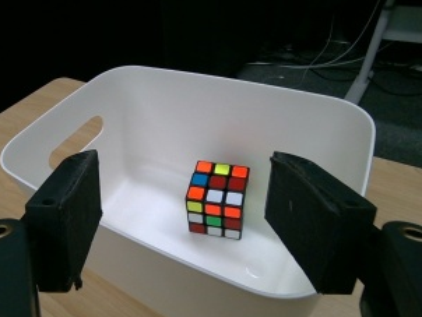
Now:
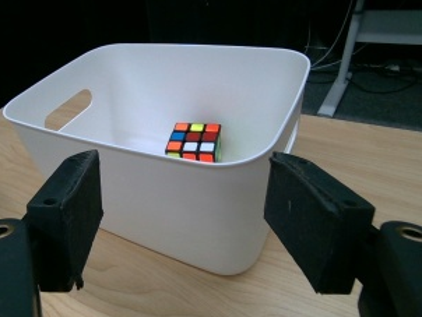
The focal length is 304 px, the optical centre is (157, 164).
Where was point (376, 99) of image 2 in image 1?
[398, 102]
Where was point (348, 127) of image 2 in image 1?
[390, 169]
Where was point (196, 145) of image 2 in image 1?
[221, 195]
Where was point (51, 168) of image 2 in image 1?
hidden
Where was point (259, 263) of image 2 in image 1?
out of view
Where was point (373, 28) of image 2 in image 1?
[403, 26]
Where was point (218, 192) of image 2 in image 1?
[262, 313]
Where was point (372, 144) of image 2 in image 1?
[419, 194]
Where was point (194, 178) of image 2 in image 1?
[234, 296]
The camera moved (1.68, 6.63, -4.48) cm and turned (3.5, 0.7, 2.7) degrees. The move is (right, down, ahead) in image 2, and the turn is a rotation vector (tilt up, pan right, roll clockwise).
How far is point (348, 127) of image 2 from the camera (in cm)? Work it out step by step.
Match in image 1: (390, 169)
Lens distortion: small
With the camera's turn undone = (390, 169) rotated by (-3.5, -0.7, -2.7) degrees = (385, 177)
Parallax in y = 177 − 127 = 50 px
Pixels from centre = 177 − 164 = 13 px
Depth = (focal length × move down − pixels from centre × move ahead) / parallax = (304 × 6.63 − 13 × (-4.48)) / 50 = (2015.52 − (-58.24)) / 50 = 2073.76 / 50 = 41.5 cm
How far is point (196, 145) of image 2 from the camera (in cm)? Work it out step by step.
Match in image 1: (221, 195)
Lens distortion: small
With the camera's turn undone = (221, 195) rotated by (-3.5, -0.7, -2.7) degrees = (219, 211)
Parallax in y = 211 − 145 = 66 px
Pixels from centre = 211 − 164 = 47 px
Depth = (focal length × move down − pixels from centre × move ahead) / parallax = (304 × 6.63 − 47 × (-4.48)) / 66 = (2015.52 − (-210.56)) / 66 = 2226.08 / 66 = 33.7 cm
